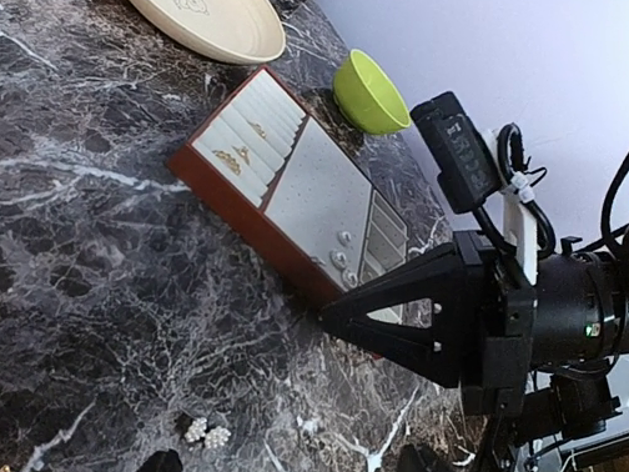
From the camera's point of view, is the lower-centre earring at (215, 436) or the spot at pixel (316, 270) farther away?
the spot at pixel (316, 270)
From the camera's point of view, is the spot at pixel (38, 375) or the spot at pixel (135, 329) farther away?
the spot at pixel (135, 329)
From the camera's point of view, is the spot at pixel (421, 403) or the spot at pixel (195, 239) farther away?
the spot at pixel (421, 403)
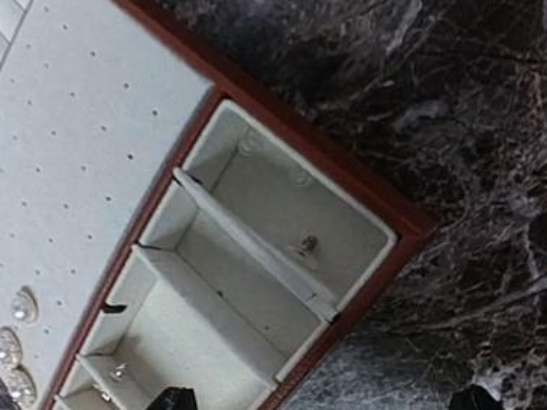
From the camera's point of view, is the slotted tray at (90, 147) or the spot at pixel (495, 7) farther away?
the slotted tray at (90, 147)
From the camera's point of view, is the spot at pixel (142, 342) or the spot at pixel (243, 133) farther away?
the spot at pixel (142, 342)
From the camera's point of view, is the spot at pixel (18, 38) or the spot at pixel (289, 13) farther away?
the spot at pixel (18, 38)
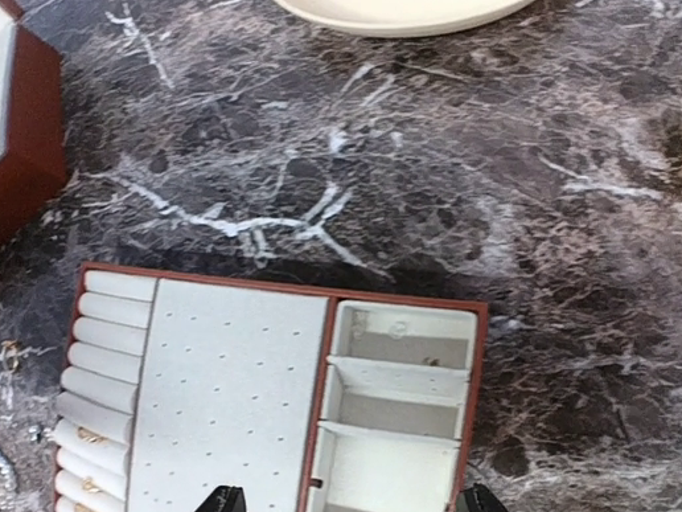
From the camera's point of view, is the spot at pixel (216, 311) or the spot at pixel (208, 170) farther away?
the spot at pixel (208, 170)
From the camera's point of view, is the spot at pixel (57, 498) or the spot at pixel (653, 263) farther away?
the spot at pixel (57, 498)
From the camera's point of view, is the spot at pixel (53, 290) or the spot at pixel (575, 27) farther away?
the spot at pixel (53, 290)
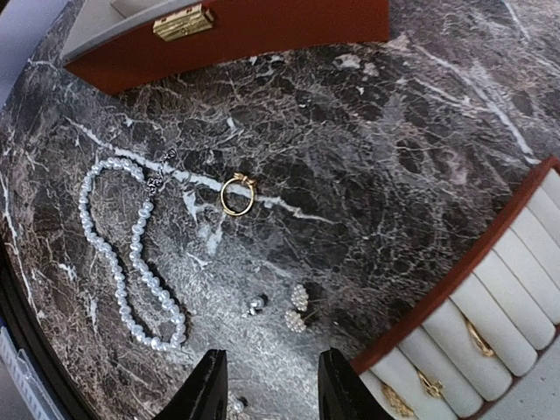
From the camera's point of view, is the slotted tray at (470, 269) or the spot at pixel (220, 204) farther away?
the spot at pixel (220, 204)
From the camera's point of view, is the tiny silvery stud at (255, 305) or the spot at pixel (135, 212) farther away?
the spot at pixel (135, 212)
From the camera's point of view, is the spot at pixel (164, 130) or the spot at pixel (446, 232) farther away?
the spot at pixel (164, 130)
